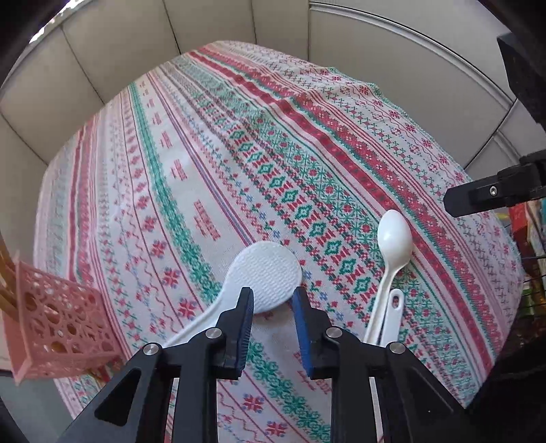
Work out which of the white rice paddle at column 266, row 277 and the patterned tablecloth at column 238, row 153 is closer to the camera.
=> That's the white rice paddle.
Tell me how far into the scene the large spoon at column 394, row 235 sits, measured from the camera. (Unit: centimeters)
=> Somewhere near 14.2 centimeters.
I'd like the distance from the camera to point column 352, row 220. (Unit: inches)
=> Roughly 6.3 inches from the viewpoint.
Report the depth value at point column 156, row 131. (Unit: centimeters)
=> Maybe 22.8 centimeters.
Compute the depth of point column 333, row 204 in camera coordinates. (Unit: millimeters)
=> Approximately 167 millimeters.
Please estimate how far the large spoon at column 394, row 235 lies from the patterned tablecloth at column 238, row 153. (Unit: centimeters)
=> Somewhere around 15.7 centimeters.
